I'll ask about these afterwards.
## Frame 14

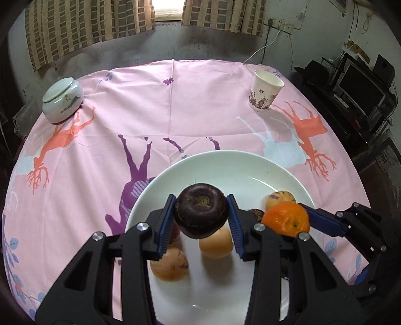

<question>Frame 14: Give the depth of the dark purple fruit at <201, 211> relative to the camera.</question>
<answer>10.2 centimeters</answer>
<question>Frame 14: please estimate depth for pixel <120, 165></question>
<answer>22.2 centimeters</answer>
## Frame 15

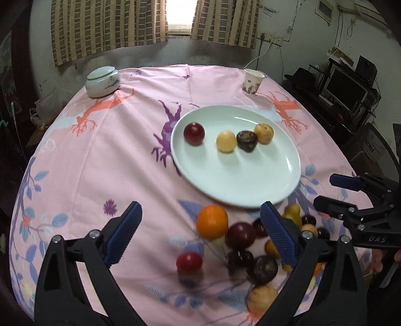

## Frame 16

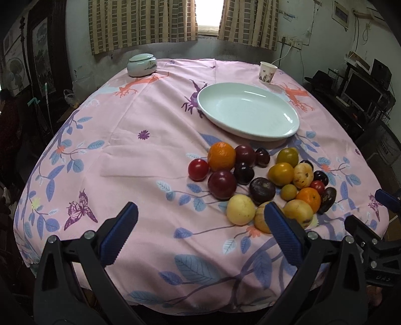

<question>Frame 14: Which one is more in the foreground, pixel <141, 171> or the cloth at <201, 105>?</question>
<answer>Pixel <141, 171></answer>
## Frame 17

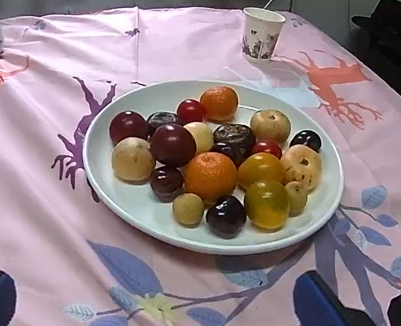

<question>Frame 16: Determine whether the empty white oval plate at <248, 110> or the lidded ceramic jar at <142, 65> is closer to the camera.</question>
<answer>The empty white oval plate</answer>
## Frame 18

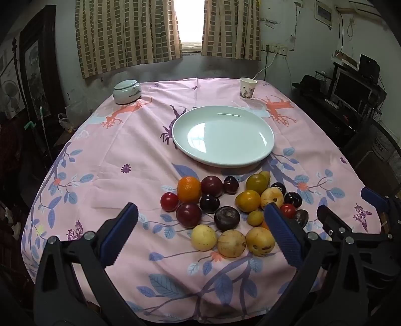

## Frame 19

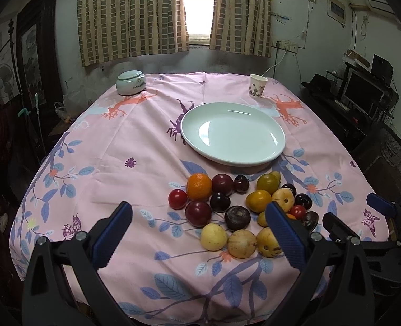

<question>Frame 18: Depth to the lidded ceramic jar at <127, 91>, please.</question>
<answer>56.1 centimeters</answer>
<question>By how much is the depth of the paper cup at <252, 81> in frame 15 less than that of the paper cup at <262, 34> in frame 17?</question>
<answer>9.7 centimeters</answer>
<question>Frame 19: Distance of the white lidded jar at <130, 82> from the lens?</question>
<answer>55.6 centimeters</answer>
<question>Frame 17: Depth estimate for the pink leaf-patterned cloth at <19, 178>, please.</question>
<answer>30.9 centimeters</answer>
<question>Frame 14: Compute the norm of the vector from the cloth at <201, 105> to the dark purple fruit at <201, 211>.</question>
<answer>26.6 centimeters</answer>
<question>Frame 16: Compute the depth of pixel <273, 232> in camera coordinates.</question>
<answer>9.1 centimeters</answer>
